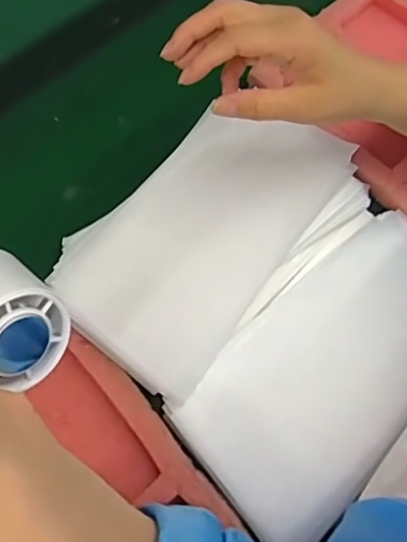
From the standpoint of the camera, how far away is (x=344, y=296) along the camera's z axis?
1.523ft

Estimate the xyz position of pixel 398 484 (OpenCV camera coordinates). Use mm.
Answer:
(106, 112, 355)

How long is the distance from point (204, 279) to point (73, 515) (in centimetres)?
21.9

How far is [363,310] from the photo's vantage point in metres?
0.462

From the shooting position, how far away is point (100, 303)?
441 millimetres

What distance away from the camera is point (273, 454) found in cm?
43.2

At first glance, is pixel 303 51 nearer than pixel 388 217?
Yes

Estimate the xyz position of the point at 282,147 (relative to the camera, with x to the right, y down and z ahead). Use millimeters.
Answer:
(65, -104, 469)

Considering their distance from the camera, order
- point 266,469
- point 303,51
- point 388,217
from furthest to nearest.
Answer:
point 388,217 → point 266,469 → point 303,51

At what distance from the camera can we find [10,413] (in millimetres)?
264

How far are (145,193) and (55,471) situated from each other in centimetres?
23.9

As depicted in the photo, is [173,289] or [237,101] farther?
[173,289]

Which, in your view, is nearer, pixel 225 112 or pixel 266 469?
pixel 225 112

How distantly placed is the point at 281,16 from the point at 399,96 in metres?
0.100

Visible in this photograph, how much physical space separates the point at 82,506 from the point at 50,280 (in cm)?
19.6

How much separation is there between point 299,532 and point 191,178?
256 mm

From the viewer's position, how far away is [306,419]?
17.37 inches

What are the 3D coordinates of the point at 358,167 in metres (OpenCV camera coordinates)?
(0.130, -0.090, 0.484)

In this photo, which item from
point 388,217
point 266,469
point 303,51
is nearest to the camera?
point 303,51

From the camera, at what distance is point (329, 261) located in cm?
46.8

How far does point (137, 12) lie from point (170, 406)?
0.409 m

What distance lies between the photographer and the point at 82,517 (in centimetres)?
28.2

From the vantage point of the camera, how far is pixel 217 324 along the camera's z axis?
455 millimetres
